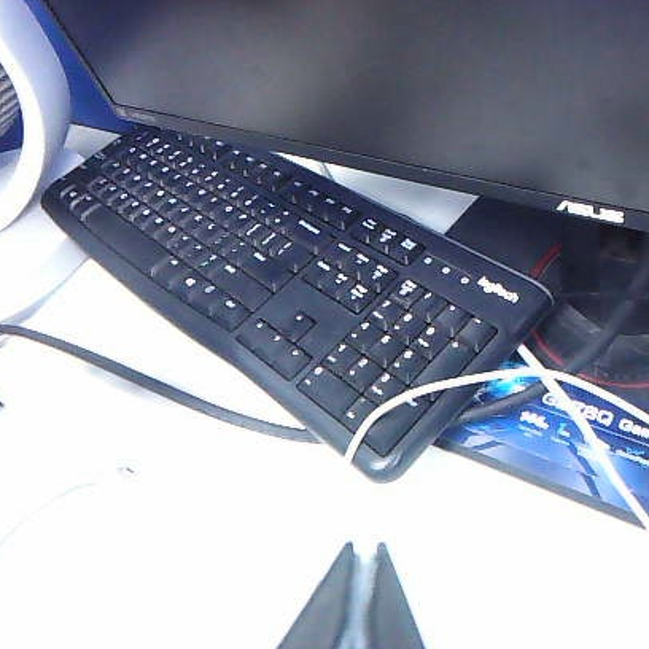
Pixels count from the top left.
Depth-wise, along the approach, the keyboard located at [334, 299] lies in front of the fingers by 31 cm.
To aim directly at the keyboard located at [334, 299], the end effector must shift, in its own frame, down.
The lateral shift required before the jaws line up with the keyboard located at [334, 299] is 6 cm left.
